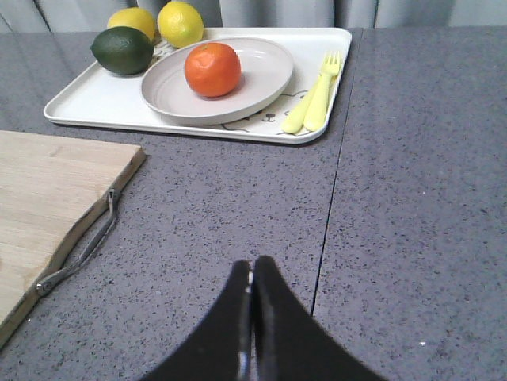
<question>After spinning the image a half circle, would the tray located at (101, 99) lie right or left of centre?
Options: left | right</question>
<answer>right</answer>
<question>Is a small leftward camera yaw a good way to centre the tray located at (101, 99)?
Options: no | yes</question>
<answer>yes</answer>
